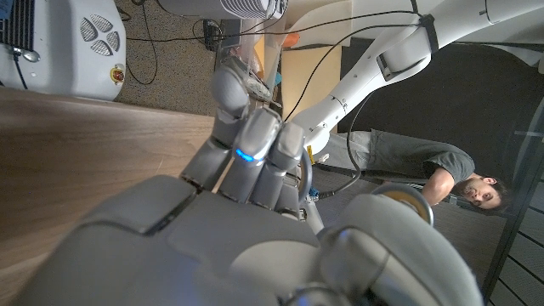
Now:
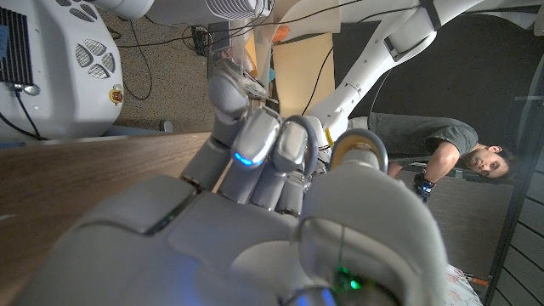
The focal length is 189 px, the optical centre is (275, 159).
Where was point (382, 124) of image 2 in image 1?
[381, 142]
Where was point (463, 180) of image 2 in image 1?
[457, 207]
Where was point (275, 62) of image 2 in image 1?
[283, 67]
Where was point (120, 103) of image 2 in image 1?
[120, 82]
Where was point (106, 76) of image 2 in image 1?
[109, 54]
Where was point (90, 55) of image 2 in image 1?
[95, 31]
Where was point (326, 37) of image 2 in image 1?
[336, 49]
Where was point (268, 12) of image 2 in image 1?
[279, 15]
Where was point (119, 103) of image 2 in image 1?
[119, 82]
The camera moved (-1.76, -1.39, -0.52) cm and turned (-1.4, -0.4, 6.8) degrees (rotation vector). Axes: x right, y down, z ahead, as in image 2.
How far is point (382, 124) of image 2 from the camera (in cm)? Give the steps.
Same point in image 1: (381, 142)
Lens distortion: small
Without the rotation = (381, 142) rotated by (1.4, 0.4, -6.8) degrees = (380, 125)
Shift in x = 380 - 382 = -2 px, too small to triangulate
Estimated depth ≈ 151.3 cm
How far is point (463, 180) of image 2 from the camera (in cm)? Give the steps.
Same point in image 1: (457, 207)
Lens distortion: small
Without the rotation = (457, 207) rotated by (1.4, 0.4, -6.8) degrees = (463, 180)
Shift in x = 463 - 463 = 0 px, too small to triangulate
Estimated depth ≈ 165.0 cm
